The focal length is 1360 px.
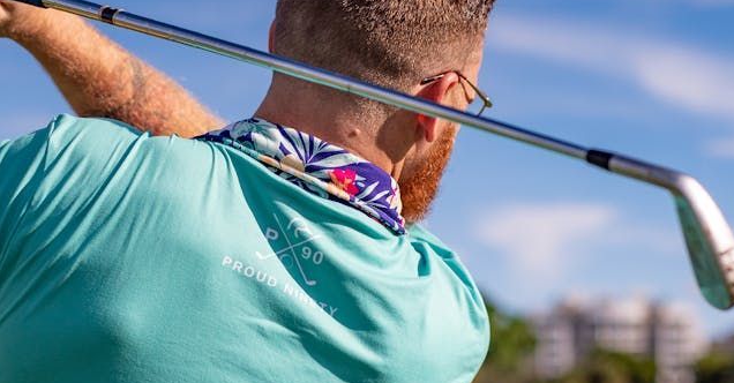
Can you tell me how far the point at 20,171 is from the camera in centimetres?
147

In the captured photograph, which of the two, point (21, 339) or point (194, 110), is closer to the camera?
point (21, 339)

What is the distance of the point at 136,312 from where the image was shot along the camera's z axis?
149 cm

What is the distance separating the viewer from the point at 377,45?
1749 millimetres

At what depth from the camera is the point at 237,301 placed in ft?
5.17

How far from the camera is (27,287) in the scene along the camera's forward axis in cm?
147

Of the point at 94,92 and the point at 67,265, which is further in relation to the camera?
the point at 94,92

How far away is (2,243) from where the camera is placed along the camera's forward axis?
4.84 ft

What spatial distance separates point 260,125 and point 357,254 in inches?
8.0

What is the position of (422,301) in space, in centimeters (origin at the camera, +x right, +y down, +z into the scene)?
(7, 14, 180)

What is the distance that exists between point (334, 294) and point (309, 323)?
5cm

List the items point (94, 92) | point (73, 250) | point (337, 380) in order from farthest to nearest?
point (94, 92) > point (337, 380) > point (73, 250)

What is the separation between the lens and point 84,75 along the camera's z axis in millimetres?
2148

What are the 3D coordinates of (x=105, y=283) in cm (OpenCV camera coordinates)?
(-29, 10, 147)

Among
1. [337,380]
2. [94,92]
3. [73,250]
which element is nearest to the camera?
[73,250]

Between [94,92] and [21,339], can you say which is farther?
[94,92]

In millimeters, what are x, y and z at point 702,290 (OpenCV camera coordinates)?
(374, 111, 1551)

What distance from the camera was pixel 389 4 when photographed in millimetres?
1738

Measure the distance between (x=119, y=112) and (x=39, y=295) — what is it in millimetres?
759

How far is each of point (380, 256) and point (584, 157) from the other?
313mm

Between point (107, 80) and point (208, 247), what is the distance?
0.73m

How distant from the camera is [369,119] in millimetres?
1752

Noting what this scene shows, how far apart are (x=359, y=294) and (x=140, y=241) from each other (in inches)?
13.1
